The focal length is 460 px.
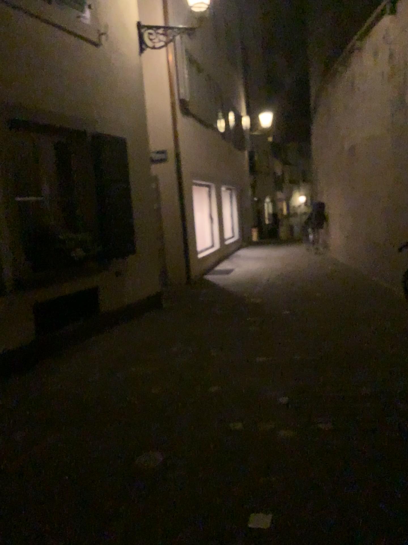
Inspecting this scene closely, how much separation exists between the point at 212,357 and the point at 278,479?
215 centimetres

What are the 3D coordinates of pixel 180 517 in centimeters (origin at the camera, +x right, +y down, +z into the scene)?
(-11, 125, 230)

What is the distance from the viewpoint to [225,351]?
15.7 ft

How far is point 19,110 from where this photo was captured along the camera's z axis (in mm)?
4605

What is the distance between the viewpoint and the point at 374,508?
224 cm

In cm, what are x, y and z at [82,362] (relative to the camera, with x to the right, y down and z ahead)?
(-120, 95, 457)

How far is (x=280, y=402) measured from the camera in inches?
137

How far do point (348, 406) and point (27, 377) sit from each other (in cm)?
282

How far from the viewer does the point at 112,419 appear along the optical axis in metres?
3.38

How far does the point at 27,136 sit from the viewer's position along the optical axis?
15.4 feet

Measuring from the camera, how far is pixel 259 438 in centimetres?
298

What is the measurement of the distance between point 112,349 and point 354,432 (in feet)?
9.19

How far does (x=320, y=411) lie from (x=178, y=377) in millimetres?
1397

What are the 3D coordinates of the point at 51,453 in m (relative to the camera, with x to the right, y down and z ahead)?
(-0.97, 1.19, 2.94)

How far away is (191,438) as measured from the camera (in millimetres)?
3074

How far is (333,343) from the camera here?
4684 mm
